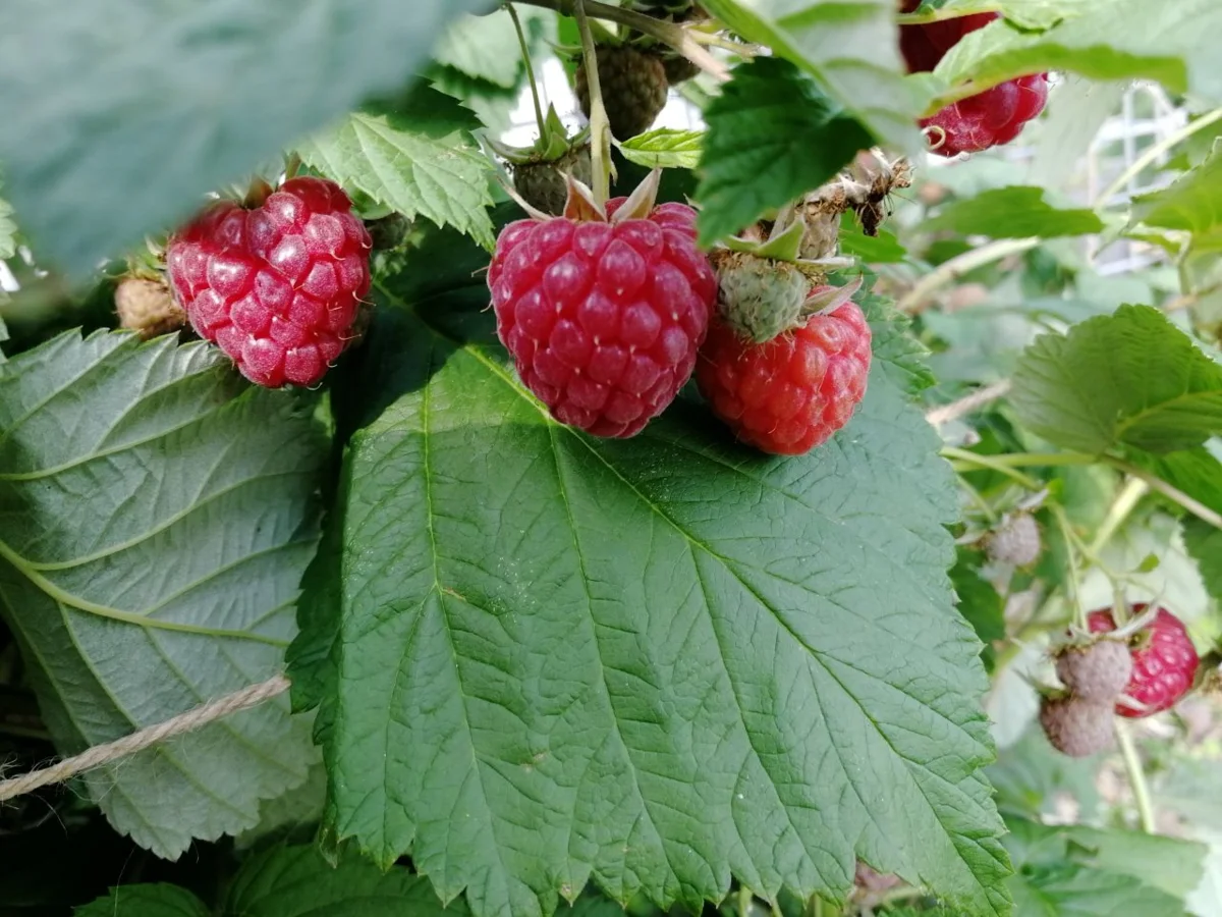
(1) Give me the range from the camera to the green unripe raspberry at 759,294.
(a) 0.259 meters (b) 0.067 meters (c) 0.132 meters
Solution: (c) 0.132 meters
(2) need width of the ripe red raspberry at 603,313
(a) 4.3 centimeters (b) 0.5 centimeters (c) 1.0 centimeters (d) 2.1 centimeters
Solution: (d) 2.1 centimeters
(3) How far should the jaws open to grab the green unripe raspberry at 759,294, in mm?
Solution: 8 millimeters
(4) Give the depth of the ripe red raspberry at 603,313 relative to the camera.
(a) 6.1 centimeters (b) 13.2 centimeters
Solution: (b) 13.2 centimeters
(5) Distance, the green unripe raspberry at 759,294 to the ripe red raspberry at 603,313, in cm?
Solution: 1.5 centimeters
